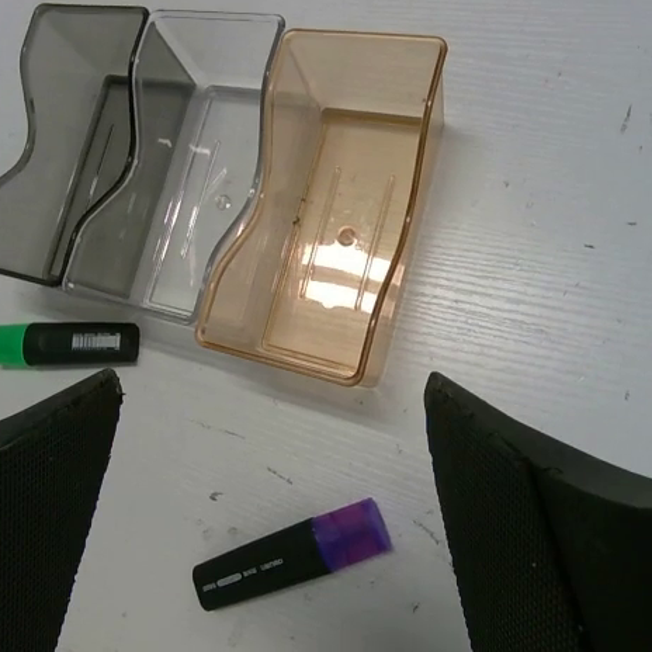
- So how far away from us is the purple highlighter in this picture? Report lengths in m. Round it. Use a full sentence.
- Along the camera's viewing axis, the purple highlighter is 0.27 m out.
